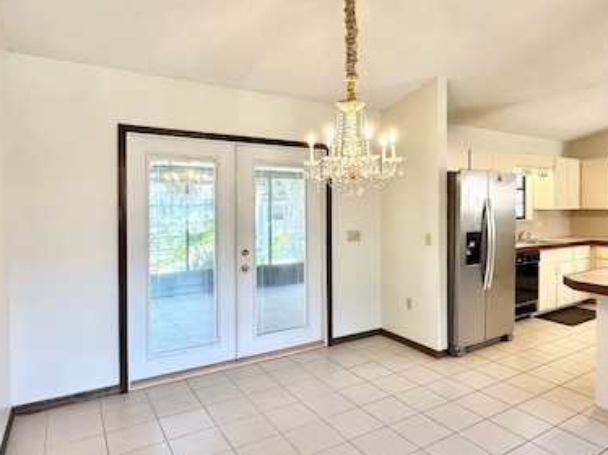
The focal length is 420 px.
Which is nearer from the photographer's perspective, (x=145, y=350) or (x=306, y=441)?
(x=306, y=441)

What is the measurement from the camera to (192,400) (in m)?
3.34

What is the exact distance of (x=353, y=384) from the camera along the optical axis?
137 inches

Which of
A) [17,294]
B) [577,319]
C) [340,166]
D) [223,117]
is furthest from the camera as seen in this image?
[577,319]

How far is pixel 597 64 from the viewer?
11.6ft

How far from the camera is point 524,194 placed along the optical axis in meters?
5.72

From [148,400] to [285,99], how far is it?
2.78 meters

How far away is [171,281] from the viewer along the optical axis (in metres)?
3.68

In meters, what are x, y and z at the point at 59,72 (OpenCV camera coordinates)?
(-1.74, -1.13, 3.19)

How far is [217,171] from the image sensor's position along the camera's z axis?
12.4 feet

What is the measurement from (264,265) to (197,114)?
4.83ft

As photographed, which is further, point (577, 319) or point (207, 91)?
point (577, 319)

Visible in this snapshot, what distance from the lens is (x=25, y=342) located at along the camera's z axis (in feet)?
10.5

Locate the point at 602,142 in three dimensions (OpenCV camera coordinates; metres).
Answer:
(4.44, -1.27, 5.85)

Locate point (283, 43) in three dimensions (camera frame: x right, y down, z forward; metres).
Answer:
(-0.14, -1.35, 3.06)

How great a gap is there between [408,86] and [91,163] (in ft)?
9.11

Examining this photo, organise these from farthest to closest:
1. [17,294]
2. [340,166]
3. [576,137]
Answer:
1. [576,137]
2. [17,294]
3. [340,166]

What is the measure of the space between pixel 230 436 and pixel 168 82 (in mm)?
2697

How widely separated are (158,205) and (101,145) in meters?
0.61

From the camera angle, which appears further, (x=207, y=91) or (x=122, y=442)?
(x=207, y=91)

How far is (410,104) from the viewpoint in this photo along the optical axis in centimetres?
410

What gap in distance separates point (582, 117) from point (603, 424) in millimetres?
4068

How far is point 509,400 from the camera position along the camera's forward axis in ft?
9.99
